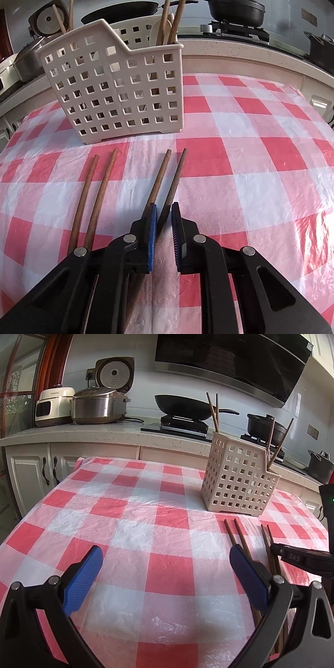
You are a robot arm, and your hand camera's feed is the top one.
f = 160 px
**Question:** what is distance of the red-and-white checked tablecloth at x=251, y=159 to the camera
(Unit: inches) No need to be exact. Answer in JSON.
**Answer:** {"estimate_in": 6}

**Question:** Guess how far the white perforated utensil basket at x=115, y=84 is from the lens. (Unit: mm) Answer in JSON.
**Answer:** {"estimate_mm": 141}

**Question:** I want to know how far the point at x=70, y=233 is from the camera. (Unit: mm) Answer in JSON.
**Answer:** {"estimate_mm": 123}

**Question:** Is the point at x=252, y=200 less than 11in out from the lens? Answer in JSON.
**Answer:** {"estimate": true}

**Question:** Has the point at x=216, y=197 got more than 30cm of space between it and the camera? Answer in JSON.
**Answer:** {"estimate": false}

